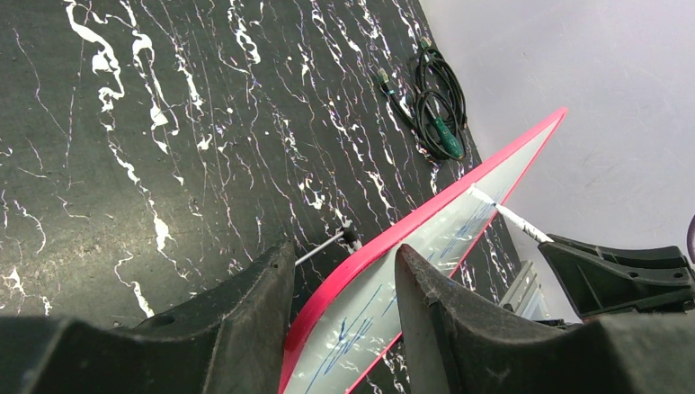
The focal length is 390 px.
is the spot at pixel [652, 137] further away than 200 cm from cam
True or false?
false
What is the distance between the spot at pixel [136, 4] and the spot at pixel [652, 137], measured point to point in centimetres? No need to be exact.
84
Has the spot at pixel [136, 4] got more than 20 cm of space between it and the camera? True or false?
true
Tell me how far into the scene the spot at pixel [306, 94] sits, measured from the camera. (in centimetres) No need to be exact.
52
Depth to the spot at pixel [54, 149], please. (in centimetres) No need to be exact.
29
